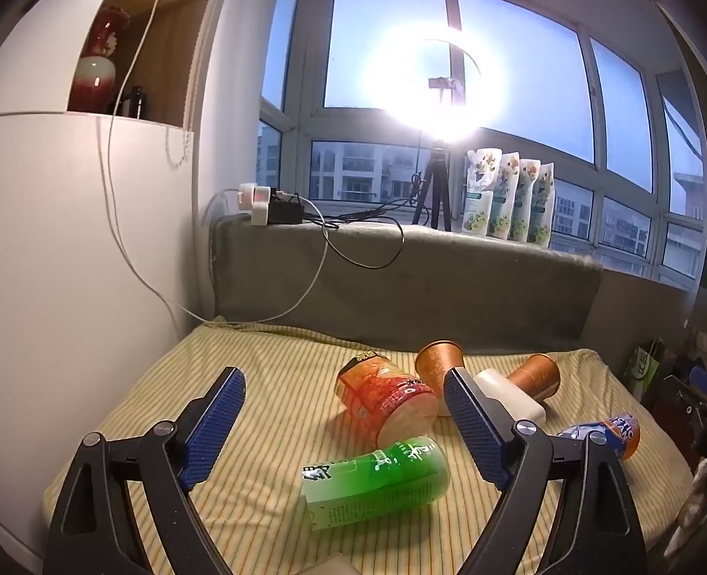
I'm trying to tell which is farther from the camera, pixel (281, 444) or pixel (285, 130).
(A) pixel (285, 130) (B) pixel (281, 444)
(A)
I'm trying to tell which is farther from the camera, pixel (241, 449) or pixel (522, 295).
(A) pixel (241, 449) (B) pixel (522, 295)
(B)
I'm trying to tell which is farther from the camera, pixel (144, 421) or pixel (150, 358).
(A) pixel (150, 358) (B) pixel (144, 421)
(A)
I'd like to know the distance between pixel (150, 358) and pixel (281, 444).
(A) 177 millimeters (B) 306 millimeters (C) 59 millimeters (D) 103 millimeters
(B)
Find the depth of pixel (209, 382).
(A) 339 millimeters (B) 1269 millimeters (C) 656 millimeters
(A)
